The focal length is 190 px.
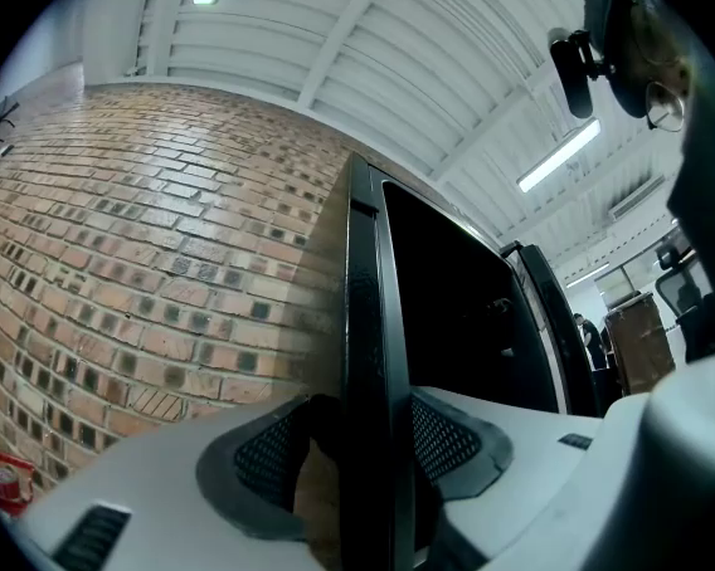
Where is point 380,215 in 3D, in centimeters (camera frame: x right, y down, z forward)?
(1.7, -5.3, 13.8)

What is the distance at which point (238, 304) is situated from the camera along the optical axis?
0.386 meters

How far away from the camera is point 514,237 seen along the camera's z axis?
2.384m

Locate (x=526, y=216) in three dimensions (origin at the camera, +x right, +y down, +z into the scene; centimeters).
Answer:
(250.7, -105.4, 218.6)

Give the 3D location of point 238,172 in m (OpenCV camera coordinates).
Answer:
(-0.418, -0.401, 0.558)

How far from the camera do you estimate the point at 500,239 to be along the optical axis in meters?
2.538

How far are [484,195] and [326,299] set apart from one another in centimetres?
271.7

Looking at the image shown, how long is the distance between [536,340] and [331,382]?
0.344 metres

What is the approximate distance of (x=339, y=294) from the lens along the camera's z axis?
4.22 inches

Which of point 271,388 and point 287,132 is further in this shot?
point 287,132

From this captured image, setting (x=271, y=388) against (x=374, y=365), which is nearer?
(x=374, y=365)

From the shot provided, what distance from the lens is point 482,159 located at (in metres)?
1.622

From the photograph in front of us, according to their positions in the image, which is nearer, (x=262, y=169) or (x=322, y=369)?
(x=322, y=369)

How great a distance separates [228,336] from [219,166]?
60.1cm

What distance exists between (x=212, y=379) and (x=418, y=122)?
2.199 metres

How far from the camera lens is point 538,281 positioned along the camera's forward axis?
26.3 cm

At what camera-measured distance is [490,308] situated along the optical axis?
0.982 ft

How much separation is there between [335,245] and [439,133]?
2.145 metres

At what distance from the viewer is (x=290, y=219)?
1.877ft

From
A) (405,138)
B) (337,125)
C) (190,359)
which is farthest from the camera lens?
(405,138)

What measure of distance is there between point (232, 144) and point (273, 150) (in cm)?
18.1

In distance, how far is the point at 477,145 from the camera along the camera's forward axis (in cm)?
142.9

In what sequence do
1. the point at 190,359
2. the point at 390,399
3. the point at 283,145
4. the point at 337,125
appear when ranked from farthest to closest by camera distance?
1. the point at 337,125
2. the point at 283,145
3. the point at 190,359
4. the point at 390,399
